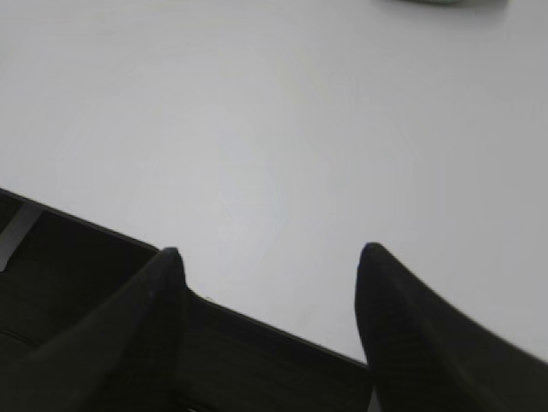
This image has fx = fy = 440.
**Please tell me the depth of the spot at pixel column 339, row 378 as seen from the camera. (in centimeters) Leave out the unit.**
91.3

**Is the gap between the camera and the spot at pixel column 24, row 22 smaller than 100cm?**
yes

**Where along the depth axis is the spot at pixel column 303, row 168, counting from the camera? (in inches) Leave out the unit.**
15.0

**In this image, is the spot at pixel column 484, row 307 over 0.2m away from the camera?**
yes

